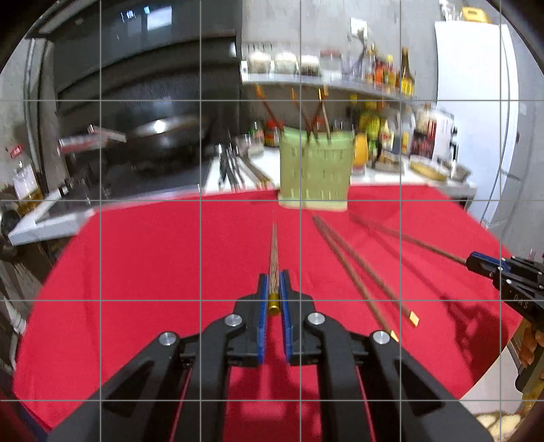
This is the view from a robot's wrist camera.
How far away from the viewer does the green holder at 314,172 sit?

365mm

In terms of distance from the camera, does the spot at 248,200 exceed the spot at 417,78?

no

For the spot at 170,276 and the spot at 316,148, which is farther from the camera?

the spot at 316,148

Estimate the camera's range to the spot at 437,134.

654mm

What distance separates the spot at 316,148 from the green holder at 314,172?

46mm

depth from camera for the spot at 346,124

773mm

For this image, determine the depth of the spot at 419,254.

281mm

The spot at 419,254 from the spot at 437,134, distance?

786mm

